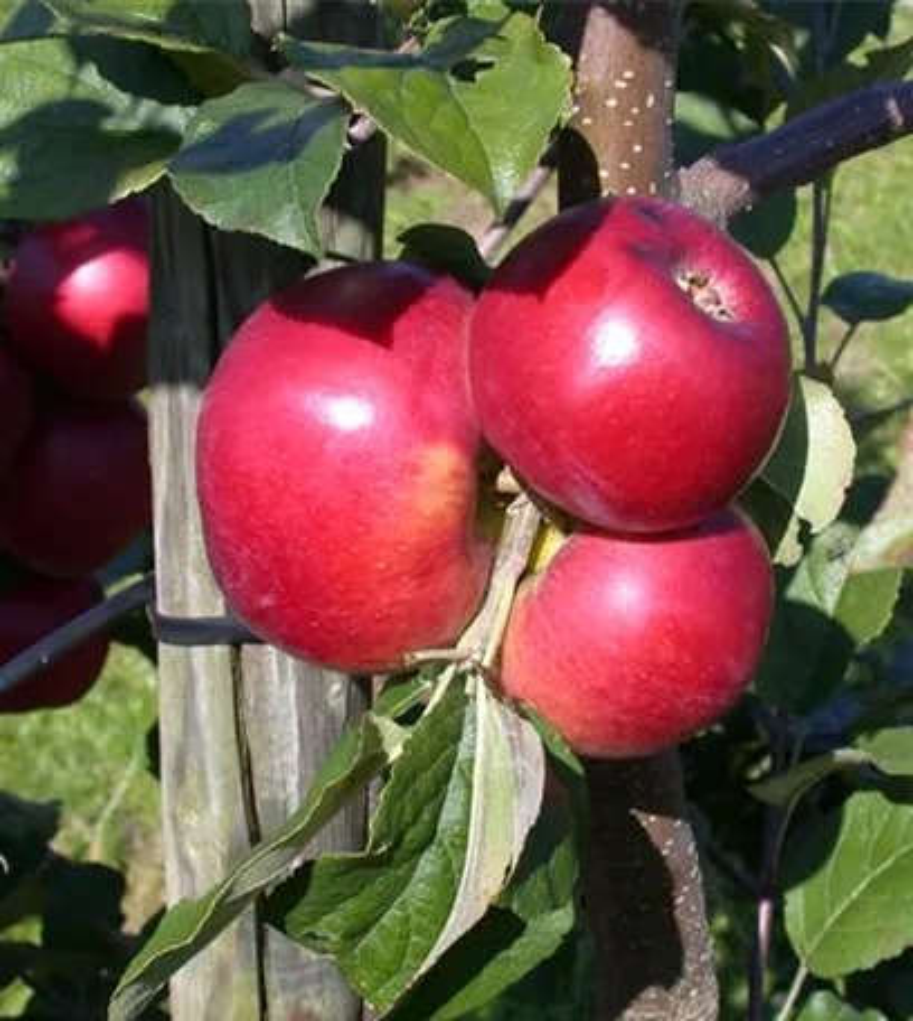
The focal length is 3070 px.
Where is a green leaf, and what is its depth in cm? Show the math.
Pixel: (804, 471)
Opposite edges: (777, 563), (829, 388)
Apparent size = √((829 - 777)² + (563 - 388)²) = 183 px
Physical size ≈ 3.9 cm
Depth = focal length · physical size / apparent size = 3070 · 3.9 / 183 = 65.4 cm
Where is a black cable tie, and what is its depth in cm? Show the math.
Pixel: (200, 630)
Opposite edges: (151, 623), (262, 641)
Apparent size = √((262 - 151)² + (641 - 623)²) = 112 px
Physical size ≈ 2.6 cm
Depth = focal length · physical size / apparent size = 3070 · 2.6 / 112 = 71.3 cm
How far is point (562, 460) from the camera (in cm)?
57.5
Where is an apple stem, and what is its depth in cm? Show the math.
Pixel: (502, 583)
Opposite edges: (477, 663), (529, 500)
Apparent size = √((529 - 477)² + (663 - 500)²) = 171 px
Physical size ≈ 3.4 cm
Depth = focal length · physical size / apparent size = 3070 · 3.4 / 171 = 61.0 cm
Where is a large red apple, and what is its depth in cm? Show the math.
Pixel: (345, 469)
Opposite edges: (341, 666), (350, 267)
Apparent size = √((350 - 341)² + (666 - 267)²) = 399 px
Physical size ≈ 7.7 cm
Depth = focal length · physical size / apparent size = 3070 · 7.7 / 399 = 59.2 cm
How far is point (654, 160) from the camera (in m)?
0.638
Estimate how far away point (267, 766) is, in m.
0.719
